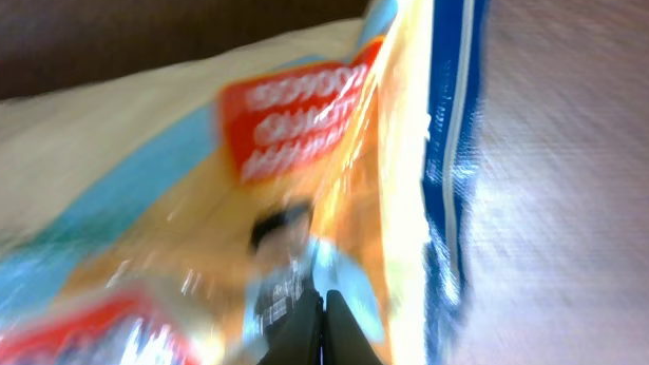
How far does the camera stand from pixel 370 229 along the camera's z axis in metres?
0.109

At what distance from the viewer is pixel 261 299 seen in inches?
4.62

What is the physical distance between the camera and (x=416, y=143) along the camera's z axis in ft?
0.314

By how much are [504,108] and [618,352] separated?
0.142m

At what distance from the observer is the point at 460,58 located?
0.084m

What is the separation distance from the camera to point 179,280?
0.113 m

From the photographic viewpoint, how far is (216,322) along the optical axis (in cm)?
12.0

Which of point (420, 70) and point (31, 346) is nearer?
point (420, 70)

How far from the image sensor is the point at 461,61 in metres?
0.084

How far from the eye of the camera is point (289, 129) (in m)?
0.093

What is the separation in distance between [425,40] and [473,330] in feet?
0.371

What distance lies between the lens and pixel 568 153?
0.098 m

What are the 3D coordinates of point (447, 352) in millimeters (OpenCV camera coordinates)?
(51, 71, 143)

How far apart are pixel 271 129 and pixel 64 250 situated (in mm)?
74

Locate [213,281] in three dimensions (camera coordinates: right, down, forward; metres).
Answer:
(-0.037, 0.033, 0.114)

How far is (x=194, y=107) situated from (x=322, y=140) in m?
0.035

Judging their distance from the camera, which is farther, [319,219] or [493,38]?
[319,219]

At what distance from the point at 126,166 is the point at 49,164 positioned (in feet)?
0.068

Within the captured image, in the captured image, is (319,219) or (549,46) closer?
(549,46)

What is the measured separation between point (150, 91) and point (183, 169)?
22 millimetres

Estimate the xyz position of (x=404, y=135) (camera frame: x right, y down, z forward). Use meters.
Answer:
(0.022, -0.013, 0.095)
